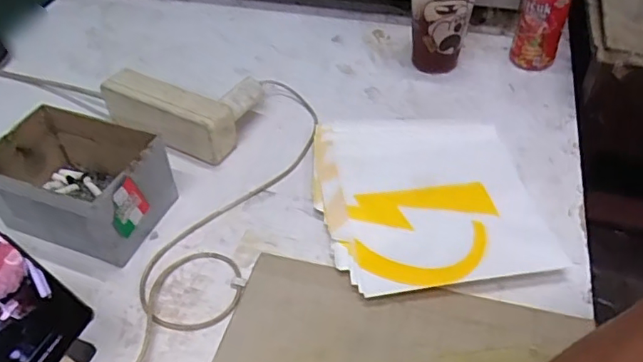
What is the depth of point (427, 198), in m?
0.507
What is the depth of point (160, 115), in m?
0.576
